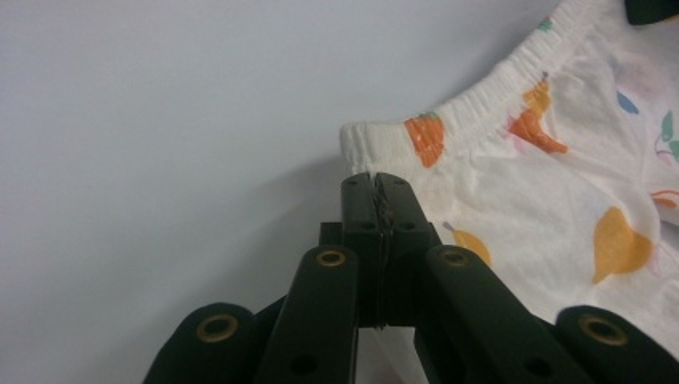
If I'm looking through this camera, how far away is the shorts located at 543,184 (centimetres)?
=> 14.0 centimetres
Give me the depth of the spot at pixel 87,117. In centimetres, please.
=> 15.0 centimetres
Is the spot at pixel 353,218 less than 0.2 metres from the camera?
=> Yes
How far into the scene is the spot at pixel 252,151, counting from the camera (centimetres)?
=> 15.0 centimetres
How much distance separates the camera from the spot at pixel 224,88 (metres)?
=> 0.165 metres
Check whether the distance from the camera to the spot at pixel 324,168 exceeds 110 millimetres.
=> Yes
